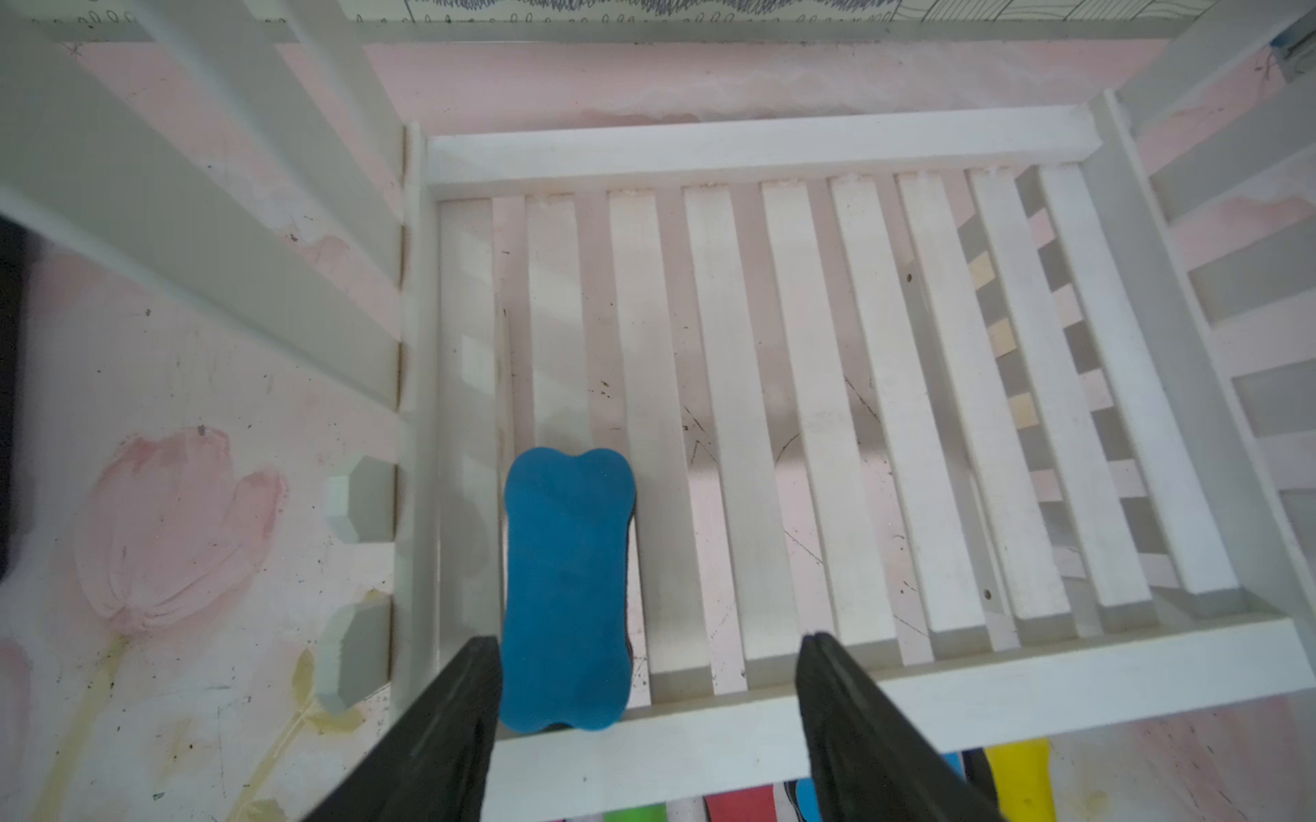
- the blue eraser located at (569, 498) est. width: 0.032 metres
